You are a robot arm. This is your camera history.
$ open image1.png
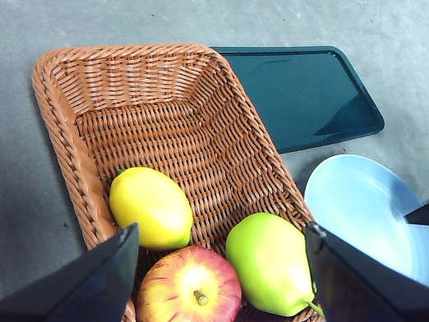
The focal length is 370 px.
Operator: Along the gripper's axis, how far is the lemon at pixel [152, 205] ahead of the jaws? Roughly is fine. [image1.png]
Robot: 16cm forward.
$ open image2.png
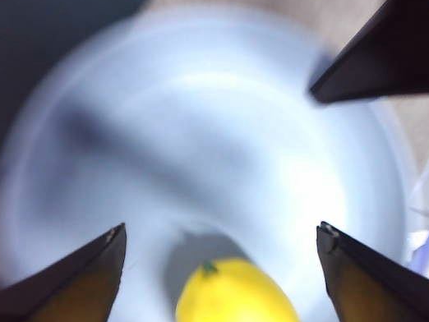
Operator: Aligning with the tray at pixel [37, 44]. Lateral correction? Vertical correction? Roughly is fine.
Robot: That's 15cm left and 5cm up.
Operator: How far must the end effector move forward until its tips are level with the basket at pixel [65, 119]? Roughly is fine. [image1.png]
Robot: 18cm in the pointing direction.
